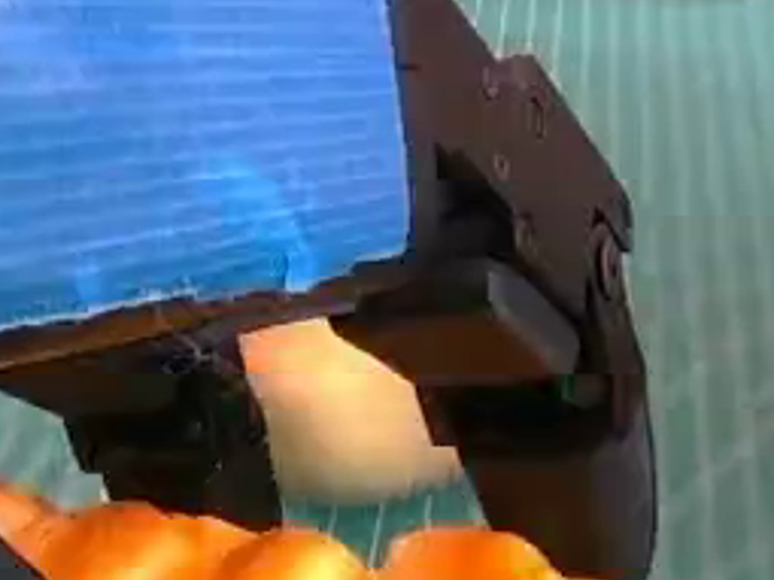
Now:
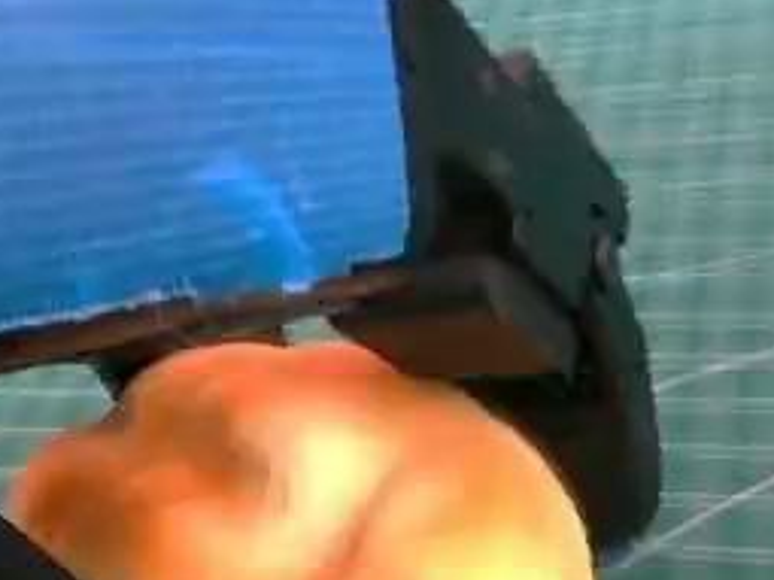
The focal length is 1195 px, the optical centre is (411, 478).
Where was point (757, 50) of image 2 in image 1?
hidden
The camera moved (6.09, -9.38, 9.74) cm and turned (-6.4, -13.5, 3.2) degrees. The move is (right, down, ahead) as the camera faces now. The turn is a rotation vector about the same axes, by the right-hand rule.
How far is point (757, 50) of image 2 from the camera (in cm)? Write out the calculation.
In image 1: hidden, so can't triangulate
Depth ≈ 25.4 cm
